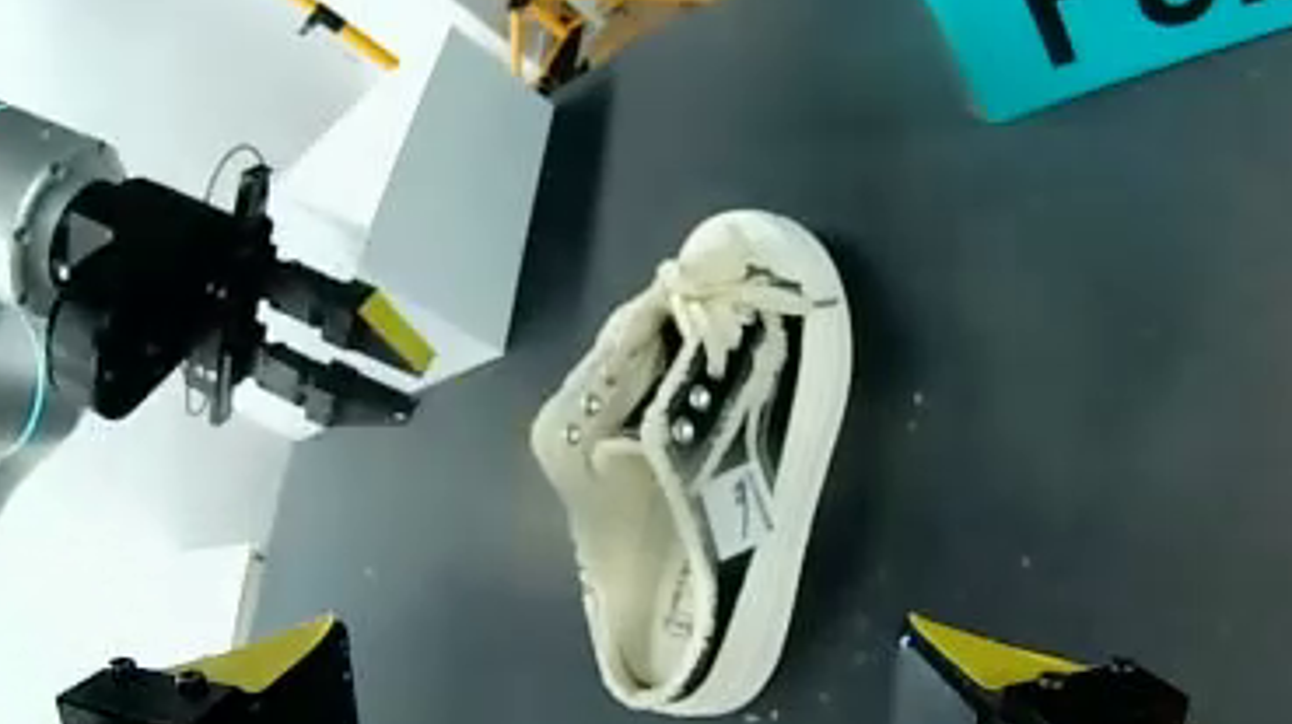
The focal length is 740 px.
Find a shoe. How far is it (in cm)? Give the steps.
Position in the image: (705, 459)
Opposite edges: (536, 417), (821, 492)
Size in the image = √((821 − 536)² + (492 − 417)²) = 295 px
Real size ≈ 13.7 cm
Distance = focal length × real size ÷ size in the image = 740 × 13.7 ÷ 295 = 34.4 cm
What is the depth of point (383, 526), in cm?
59.4
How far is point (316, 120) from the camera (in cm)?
183.7
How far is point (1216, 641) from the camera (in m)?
0.192
